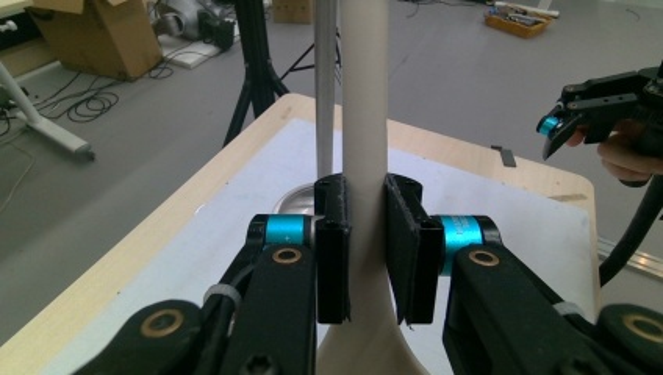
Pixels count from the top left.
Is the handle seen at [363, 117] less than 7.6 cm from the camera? Nope
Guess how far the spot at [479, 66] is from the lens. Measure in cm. 211.1 cm or so.
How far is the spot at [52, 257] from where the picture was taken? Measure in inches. 45.0 in.
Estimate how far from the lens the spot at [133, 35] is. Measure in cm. Somewhere near 187.3 cm.
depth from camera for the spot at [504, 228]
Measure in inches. 18.3 in or so.
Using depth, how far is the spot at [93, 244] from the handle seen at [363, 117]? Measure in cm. Just about 139.1 cm.
